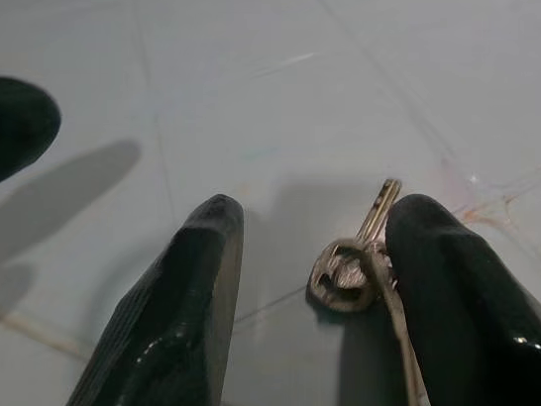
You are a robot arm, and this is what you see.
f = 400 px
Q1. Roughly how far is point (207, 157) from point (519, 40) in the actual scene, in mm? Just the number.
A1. 165

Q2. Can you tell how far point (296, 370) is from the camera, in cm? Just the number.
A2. 9.5

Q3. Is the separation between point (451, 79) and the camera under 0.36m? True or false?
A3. true

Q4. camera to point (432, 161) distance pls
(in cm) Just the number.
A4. 13.7

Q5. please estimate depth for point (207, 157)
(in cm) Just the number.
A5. 13.9

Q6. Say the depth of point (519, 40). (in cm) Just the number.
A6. 18.9

